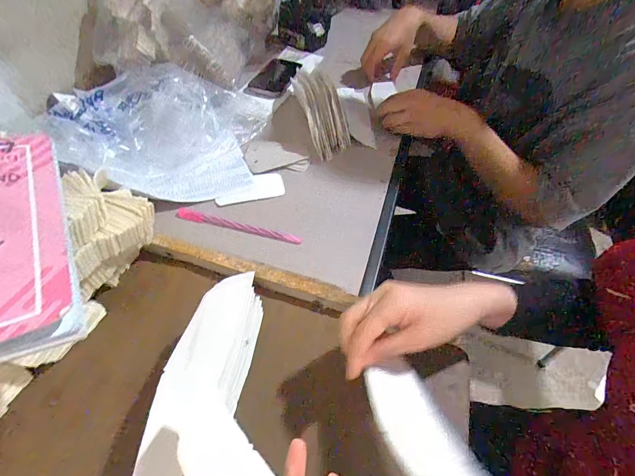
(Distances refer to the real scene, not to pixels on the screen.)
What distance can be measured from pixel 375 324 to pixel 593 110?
478 mm

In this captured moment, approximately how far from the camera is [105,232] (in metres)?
0.34

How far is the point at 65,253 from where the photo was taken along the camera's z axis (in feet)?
0.85

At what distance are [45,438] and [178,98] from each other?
467 millimetres

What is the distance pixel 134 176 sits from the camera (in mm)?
465

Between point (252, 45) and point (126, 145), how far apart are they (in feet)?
1.41

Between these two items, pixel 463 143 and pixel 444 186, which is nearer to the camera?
pixel 463 143

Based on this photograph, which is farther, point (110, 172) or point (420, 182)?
point (420, 182)

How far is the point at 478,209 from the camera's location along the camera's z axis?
0.66 m

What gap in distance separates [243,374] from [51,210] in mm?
233

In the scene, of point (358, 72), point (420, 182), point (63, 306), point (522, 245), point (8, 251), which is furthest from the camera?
point (358, 72)

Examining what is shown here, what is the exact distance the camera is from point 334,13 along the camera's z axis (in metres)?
0.80

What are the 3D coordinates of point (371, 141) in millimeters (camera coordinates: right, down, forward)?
(95, -172, 572)

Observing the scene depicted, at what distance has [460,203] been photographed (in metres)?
0.65

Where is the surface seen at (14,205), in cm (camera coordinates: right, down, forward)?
(-26.5, -2.8, 28.1)

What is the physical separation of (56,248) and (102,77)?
0.44m

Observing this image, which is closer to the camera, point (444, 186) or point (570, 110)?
point (570, 110)

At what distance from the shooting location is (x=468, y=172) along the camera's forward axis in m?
0.60

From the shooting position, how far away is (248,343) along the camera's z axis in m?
0.33

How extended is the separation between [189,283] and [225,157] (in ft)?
0.75

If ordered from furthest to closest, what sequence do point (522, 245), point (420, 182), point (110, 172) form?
point (522, 245), point (420, 182), point (110, 172)

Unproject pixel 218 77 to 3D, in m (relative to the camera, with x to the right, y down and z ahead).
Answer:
(-0.183, -0.297, 0.596)

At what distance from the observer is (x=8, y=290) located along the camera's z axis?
228 millimetres
